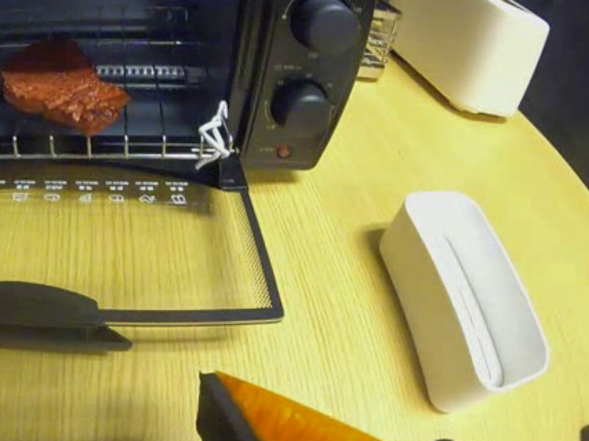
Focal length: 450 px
Let me check the distance from the black toaster oven seen at (305, 69) to the dark handle seen at (17, 306).
Options: 15 inches | 9 inches | 25 inches
Answer: 9 inches
What's the z-distance of the black toaster oven seen at (305, 69) from the camera?
Options: 6 inches | 2 inches | 10 inches | 3 inches
Answer: 10 inches
As seen in the photo, which lies farther from the camera: the dark handle seen at (17, 306) or pixel (173, 188)?
Options: the dark handle seen at (17, 306) | pixel (173, 188)
Answer: pixel (173, 188)
Could you estimate how far pixel (224, 356) is from the camera?
Options: 15 inches | 9 inches
Answer: 9 inches
What distance is pixel (370, 155) from the camera at?
Options: 29 inches | 16 inches
Answer: 16 inches
